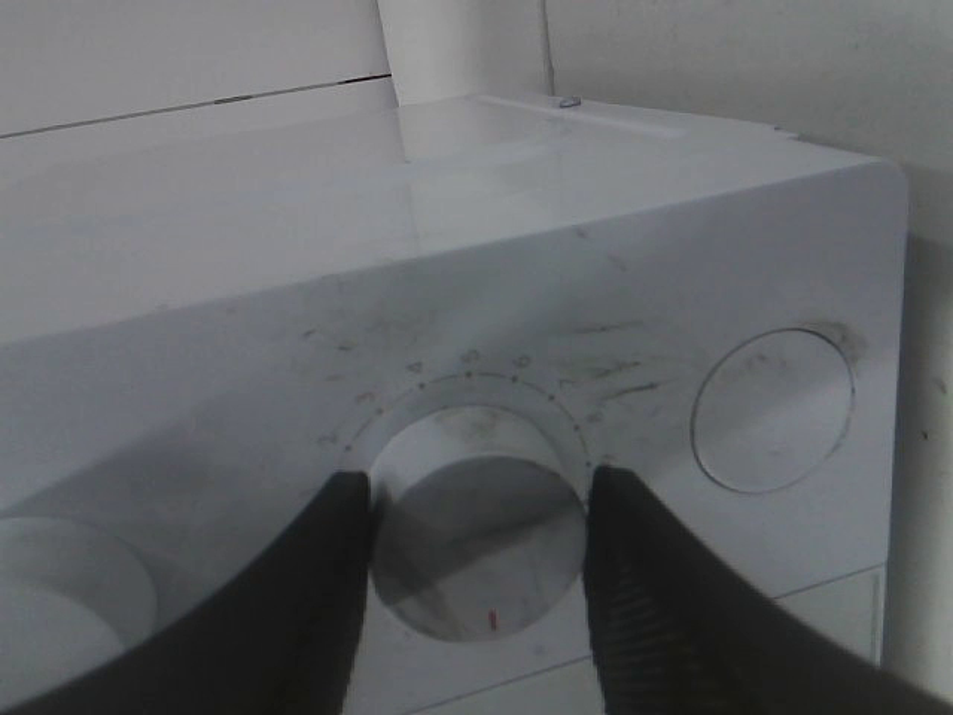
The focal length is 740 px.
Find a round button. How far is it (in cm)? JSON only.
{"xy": [772, 408], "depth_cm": 15.0}
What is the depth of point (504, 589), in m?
0.117
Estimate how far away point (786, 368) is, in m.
0.148
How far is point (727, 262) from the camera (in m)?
0.138
